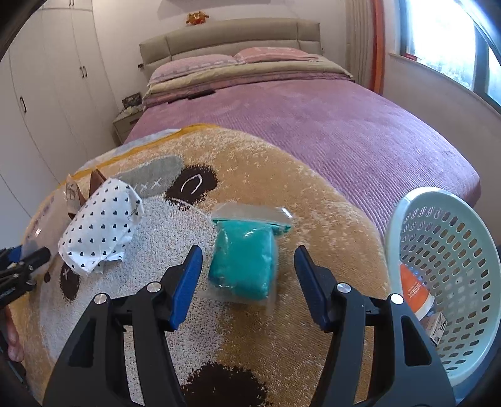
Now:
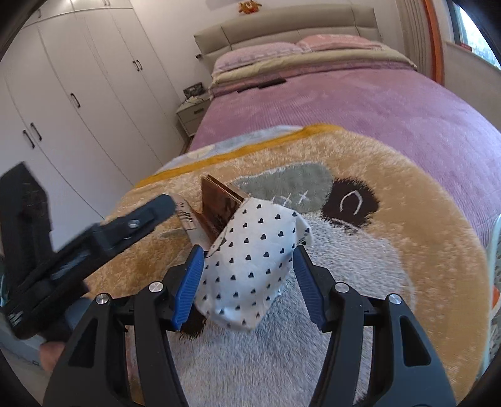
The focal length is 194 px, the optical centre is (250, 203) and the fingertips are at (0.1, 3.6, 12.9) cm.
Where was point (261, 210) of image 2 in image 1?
[109, 184]
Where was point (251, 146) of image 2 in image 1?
[138, 148]
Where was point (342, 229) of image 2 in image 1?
[177, 206]
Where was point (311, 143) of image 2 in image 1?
[179, 141]
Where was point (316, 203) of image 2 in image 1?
[163, 187]
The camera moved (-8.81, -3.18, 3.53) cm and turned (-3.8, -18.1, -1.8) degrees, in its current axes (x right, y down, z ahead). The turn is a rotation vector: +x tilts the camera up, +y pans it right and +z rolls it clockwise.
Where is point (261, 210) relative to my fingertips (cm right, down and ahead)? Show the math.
In image 1: (109, 184)
Lens distortion: too large to triangulate
Depth by eye ≈ 12.6 cm
Right of the camera = (x - centre x) * depth / focal length = (261 - 250) * 12.6 / 194 = 0.7 cm
Down from the camera = (y - centre y) * depth / focal length = (210 - 203) * 12.6 / 194 = 0.5 cm
From the fingertips = (right, down, depth) - fingertips = (0.7, 0.5, 12.6) - (0.1, 3.6, 12.9) = (0.6, -3.1, -0.3) cm
Between the fingers? no
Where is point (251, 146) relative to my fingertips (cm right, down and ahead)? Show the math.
In image 1: (138, 148)
Lens distortion: too large to triangulate
Depth by eye ≈ 26.4 cm
Right of the camera ≈ 0.2 cm
Down from the camera ≈ -7.9 cm
From the fingertips = (right, down, depth) - fingertips = (0.2, -7.9, 26.4) - (0.1, 3.6, 12.9) = (0.1, -11.5, 13.5) cm
Between the fingers? no
